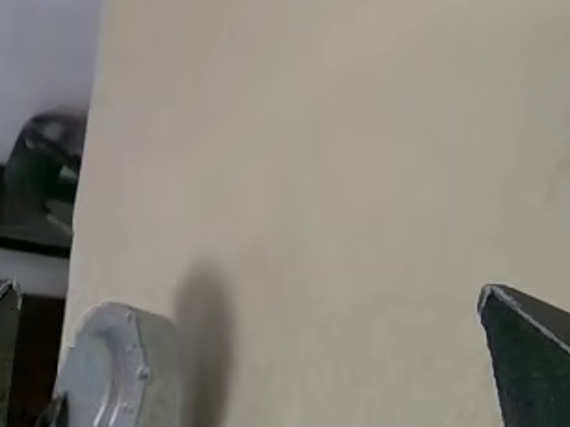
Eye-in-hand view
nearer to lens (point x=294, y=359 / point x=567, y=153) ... point x=567, y=153
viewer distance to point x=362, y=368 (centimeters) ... 25.3
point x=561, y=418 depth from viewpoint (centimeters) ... 8.8
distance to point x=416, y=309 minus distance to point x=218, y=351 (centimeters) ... -11.4
